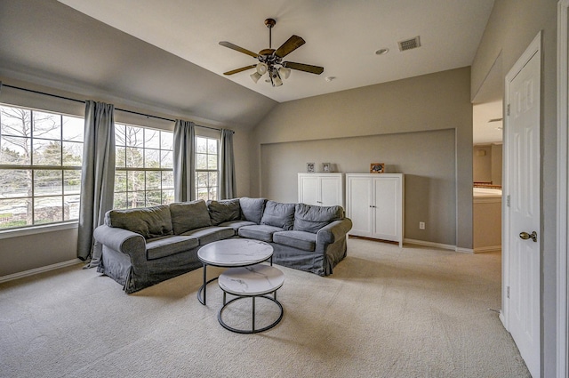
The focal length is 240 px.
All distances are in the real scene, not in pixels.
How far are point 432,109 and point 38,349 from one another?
18.9 feet

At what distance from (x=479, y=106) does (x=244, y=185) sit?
527cm

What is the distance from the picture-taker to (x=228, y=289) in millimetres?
2076

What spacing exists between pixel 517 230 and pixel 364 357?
150 centimetres

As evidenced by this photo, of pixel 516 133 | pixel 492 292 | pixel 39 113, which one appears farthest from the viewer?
pixel 39 113

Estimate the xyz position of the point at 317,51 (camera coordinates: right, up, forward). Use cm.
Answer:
(48, 200, 350)

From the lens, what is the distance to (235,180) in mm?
6047

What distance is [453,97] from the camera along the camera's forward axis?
4125 mm

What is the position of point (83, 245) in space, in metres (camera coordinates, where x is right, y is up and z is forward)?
(-2.97, -0.84, 3.56)

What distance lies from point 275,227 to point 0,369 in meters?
3.06

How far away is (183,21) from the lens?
2.78 m

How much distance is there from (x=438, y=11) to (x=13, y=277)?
597 cm

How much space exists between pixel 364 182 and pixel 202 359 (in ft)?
13.0

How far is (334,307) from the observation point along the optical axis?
241 centimetres

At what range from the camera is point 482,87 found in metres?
3.34

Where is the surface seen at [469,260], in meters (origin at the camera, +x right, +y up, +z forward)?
(2.84, -1.09, 3.71)

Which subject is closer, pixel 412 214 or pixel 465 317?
pixel 465 317

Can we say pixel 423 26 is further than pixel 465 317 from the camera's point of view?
Yes

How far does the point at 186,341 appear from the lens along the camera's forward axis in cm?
192

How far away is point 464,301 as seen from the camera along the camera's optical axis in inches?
97.8

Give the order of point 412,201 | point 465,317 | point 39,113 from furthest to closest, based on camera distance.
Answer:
1. point 412,201
2. point 39,113
3. point 465,317

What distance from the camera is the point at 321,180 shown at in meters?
5.32
